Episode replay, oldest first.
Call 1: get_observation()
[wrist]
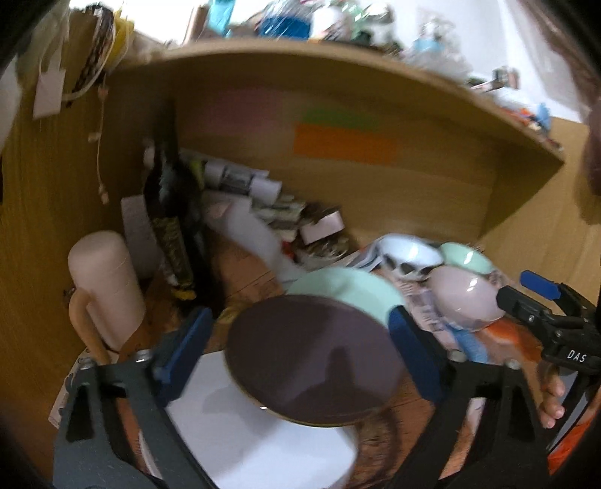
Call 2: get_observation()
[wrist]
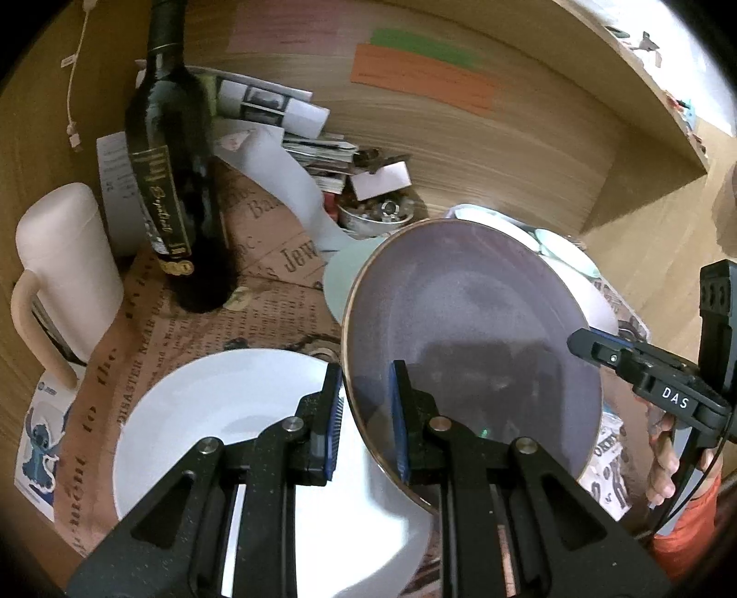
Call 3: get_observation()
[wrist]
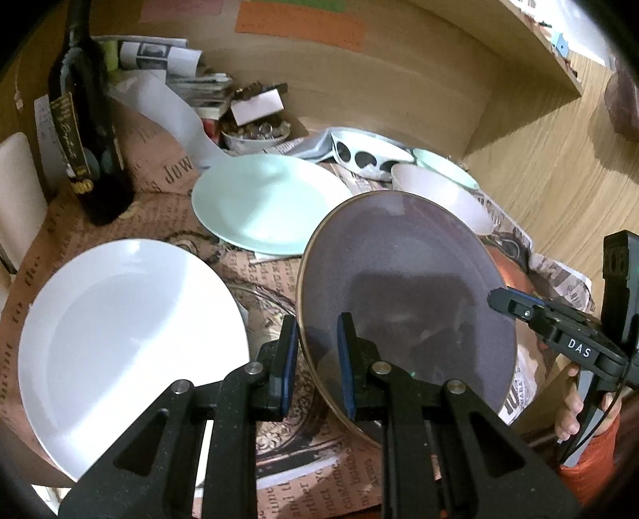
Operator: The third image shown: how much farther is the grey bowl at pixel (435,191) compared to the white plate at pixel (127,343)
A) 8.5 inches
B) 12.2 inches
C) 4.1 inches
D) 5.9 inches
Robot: A)
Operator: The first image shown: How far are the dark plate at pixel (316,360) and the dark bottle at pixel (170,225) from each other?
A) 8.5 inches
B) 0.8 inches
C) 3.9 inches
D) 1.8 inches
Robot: A)
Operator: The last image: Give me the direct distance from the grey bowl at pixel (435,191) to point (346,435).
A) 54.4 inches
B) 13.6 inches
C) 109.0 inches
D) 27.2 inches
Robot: B)
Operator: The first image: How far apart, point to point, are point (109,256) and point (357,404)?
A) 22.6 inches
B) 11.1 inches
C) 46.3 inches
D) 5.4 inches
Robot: B)
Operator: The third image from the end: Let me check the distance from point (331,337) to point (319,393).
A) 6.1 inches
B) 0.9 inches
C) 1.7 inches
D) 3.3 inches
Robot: D)
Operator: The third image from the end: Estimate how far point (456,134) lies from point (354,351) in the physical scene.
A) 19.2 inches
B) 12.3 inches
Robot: A)
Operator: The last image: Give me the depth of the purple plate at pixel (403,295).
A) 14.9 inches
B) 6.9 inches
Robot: B)
